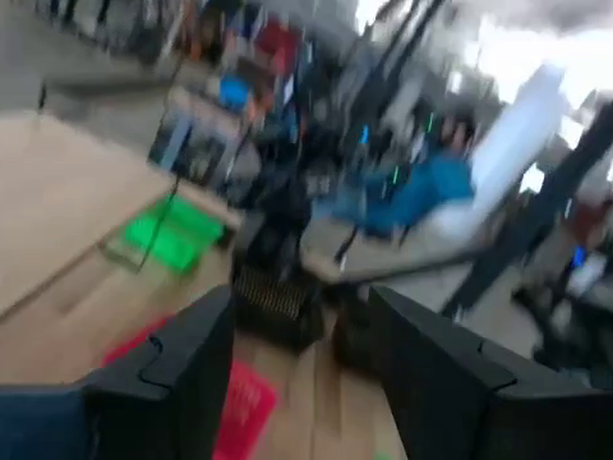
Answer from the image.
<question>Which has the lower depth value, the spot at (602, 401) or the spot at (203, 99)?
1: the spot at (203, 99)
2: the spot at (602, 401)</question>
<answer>2</answer>
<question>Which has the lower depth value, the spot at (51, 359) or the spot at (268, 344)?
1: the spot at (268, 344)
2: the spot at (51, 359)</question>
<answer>2</answer>
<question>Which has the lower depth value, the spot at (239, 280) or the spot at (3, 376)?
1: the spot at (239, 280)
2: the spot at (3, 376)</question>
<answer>2</answer>
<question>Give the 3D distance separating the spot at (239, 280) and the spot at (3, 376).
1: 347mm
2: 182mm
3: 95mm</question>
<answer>1</answer>
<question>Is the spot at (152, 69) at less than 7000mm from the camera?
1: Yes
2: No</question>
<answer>1</answer>
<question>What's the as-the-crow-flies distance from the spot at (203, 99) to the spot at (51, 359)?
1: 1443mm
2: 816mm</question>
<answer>1</answer>
